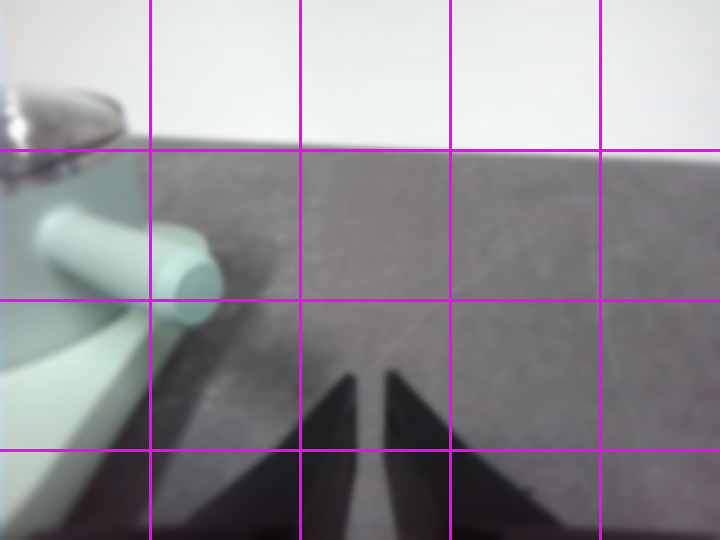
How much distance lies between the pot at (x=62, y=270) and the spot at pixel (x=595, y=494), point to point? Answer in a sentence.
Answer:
The vector from the pot at (x=62, y=270) to the spot at pixel (x=595, y=494) has a length of 273 millimetres.
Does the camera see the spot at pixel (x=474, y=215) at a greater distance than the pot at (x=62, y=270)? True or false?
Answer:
True
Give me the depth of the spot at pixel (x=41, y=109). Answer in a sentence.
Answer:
Relative to the camera, the spot at pixel (x=41, y=109) sits at a depth of 304 millimetres.
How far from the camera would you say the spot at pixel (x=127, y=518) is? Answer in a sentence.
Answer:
The camera sees the spot at pixel (x=127, y=518) at a depth of 234 millimetres.
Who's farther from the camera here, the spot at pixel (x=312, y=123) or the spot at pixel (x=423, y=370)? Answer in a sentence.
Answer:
Of the spot at pixel (x=312, y=123) and the spot at pixel (x=423, y=370), the one sitting further away is the spot at pixel (x=312, y=123).
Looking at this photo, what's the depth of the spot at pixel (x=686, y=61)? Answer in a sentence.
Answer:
The spot at pixel (x=686, y=61) appears at a camera distance of 637 millimetres.
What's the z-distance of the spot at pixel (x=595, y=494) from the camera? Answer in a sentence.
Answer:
The estimated depth of the spot at pixel (x=595, y=494) from the camera is 248 millimetres.
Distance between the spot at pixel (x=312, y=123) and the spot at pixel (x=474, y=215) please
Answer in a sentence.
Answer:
distance from the spot at pixel (x=312, y=123) to the spot at pixel (x=474, y=215) is roughly 307 millimetres
